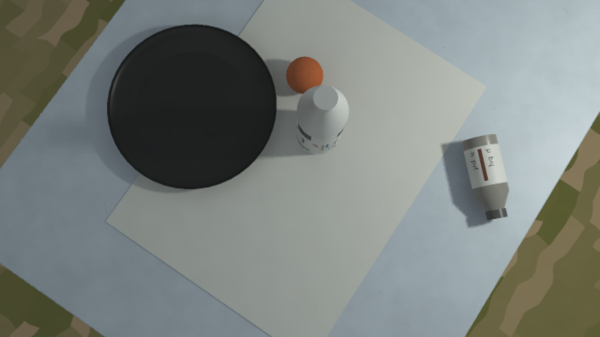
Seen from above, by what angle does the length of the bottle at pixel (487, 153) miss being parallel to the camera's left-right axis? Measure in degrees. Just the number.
80

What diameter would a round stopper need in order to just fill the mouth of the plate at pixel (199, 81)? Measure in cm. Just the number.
25.7

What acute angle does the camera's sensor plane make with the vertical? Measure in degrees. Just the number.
82

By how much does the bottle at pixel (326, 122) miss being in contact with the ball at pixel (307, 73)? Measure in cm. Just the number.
2.4

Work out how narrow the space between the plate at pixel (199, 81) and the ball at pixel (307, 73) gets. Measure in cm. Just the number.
2.1

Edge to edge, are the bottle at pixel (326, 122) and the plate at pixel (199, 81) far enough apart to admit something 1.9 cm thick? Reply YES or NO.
YES.

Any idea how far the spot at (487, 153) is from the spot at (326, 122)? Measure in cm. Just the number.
27.2

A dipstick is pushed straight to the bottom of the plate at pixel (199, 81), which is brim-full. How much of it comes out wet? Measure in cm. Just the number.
1.6

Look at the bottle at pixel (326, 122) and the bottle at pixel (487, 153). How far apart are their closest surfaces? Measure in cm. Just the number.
18.3

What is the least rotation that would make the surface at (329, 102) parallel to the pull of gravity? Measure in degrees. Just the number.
89

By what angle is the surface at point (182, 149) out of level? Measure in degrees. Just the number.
0

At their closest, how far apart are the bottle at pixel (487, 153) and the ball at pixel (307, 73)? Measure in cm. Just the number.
23.0

